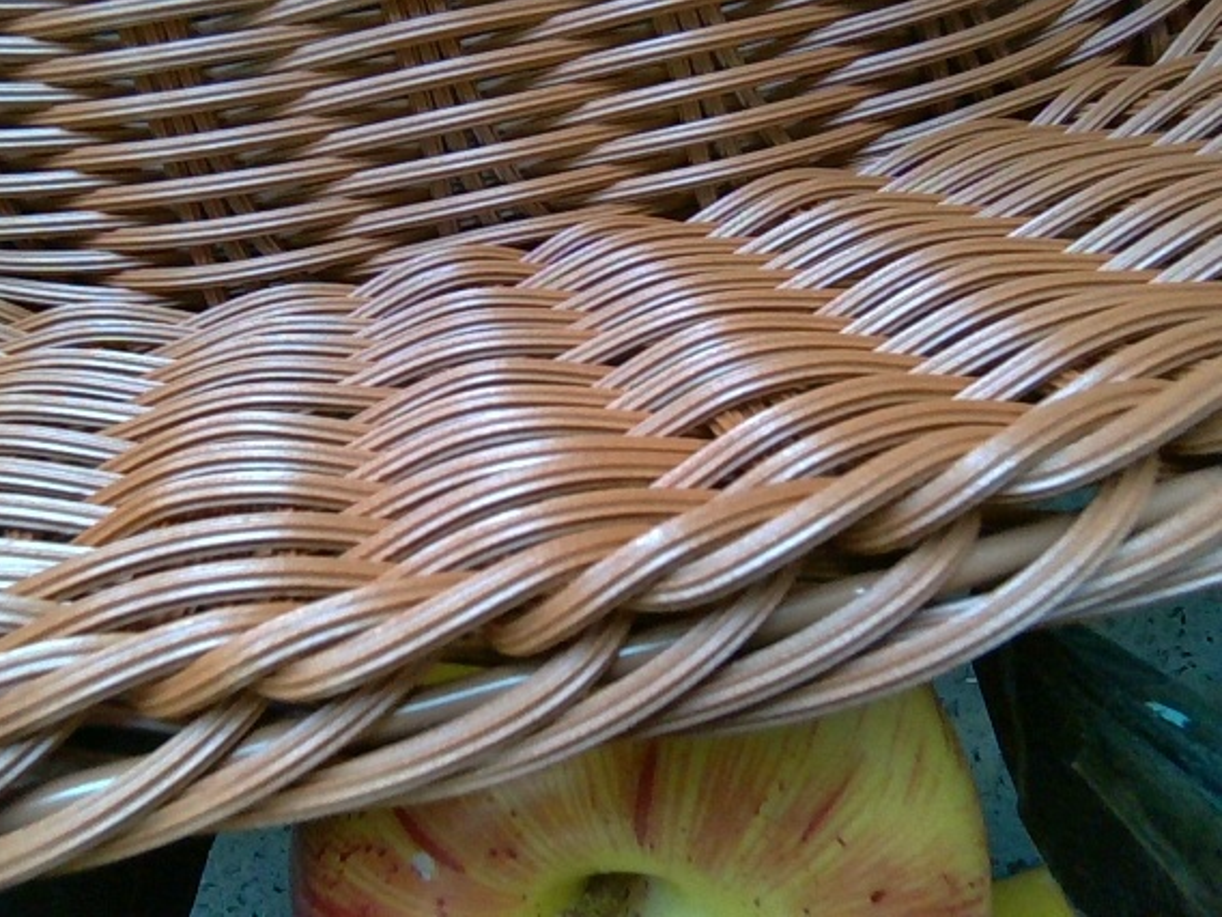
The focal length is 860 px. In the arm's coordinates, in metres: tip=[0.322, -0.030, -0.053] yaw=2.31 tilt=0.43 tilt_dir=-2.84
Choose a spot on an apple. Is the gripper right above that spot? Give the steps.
Apple: pixel (842, 814)
Where the gripper would land: (607, 592)
Error right in the image: about 0.012 m
Error up in the image: about -0.009 m
Image right, in the arm's axes = (cos(yaw), sin(yaw)) = (cos(2.31), sin(2.31)) = (-0.674, 0.739)
Image up, in the arm's axes = (-sin(yaw), cos(yaw)) = (-0.739, -0.674)
Move = error right * image right + error up * image up = 0.012 * (-0.674, 0.739) + (-0.009) * (-0.739, -0.674) = (-0.001, 0.015) m
Target = tip + move = (0.322, -0.030) + (-0.001, 0.015) = (0.321, -0.015) m
Distance to move = sqrt((-0.001)^2 + 0.015^2) = 0.015 m
Lined up (within 0.02 m)? 0.015 < 0.02, so yes
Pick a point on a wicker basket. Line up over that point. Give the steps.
Wicker basket: pixel (196, 93)
Where the gripper would land: (607, 592)
Error right in the image: about -0.049 m
Error up in the image: about 0.058 m
Image right, in the arm's axes = (cos(yaw), sin(yaw)) = (cos(2.31), sin(2.31)) = (-0.674, 0.739)
Image up, in the arm's axes = (-sin(yaw), cos(yaw)) = (-0.739, -0.674)
Move = error right * image right + error up * image up = -0.049 * (-0.674, 0.739) + 0.058 * (-0.739, -0.674) = (-0.010, -0.075) m
Target = tip + move = (0.322, -0.030) + (-0.010, -0.075) = (0.312, -0.105) m
Distance to move = sqrt((-0.010)^2 + (-0.075)^2) = 0.076 m
Lined up already (within 0.02 m)? 0.076 >= 0.02, so no
